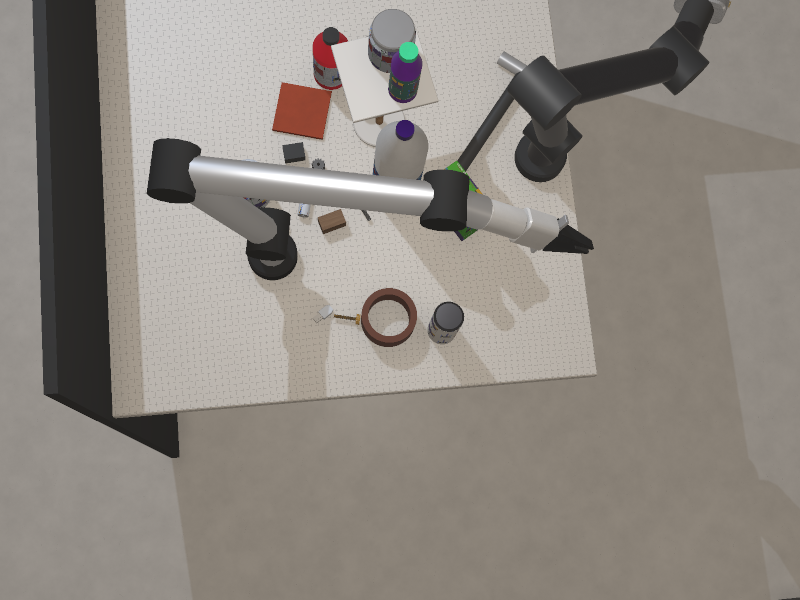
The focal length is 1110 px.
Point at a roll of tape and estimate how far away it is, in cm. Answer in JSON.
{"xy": [401, 300], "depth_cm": 200.6}
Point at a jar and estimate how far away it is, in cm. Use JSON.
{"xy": [389, 37], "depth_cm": 179.4}
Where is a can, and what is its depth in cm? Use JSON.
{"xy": [445, 322], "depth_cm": 189.8}
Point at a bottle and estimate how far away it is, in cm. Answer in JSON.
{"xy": [325, 58], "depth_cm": 199.6}
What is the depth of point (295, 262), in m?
2.017
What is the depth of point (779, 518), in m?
2.872
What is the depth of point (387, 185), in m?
1.618
